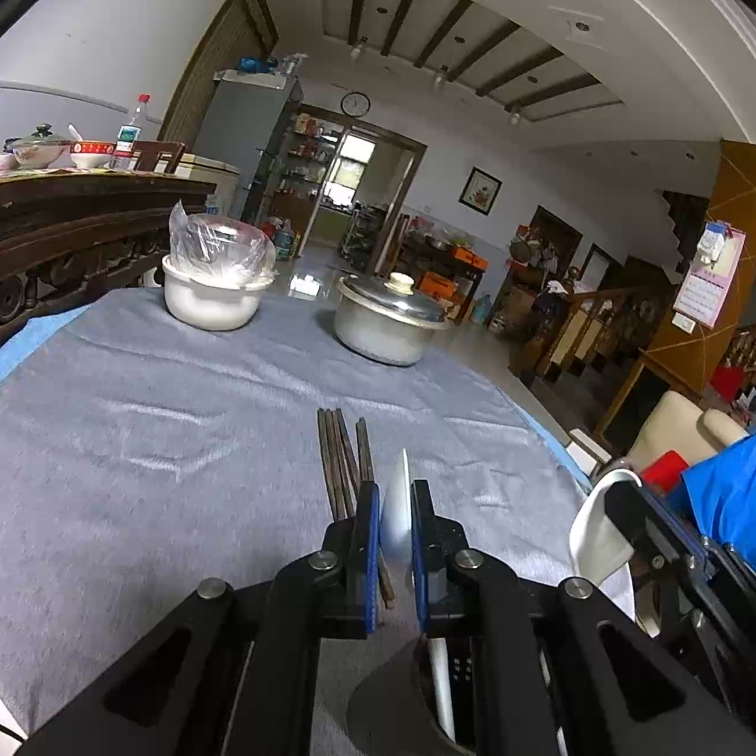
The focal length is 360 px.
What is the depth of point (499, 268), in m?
4.784
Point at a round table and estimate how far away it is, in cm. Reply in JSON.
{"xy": [128, 437], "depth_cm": 25.3}
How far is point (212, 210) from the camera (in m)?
1.805
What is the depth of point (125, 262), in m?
0.512
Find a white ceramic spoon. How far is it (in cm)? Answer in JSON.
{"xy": [398, 512], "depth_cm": 11.4}
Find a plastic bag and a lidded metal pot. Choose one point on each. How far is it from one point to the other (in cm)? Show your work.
Plastic bag: pixel (214, 254), depth ≈ 41.2 cm
Lidded metal pot: pixel (389, 326), depth ≈ 56.5 cm
Difference across the image ≈ 24.9 cm
Depth difference = 56.5 − 41.2 = 15.3 cm
Straight-line distance = √(difference across the image² + depth difference²) = √(24.9² + 15.3²) = 29.2 cm
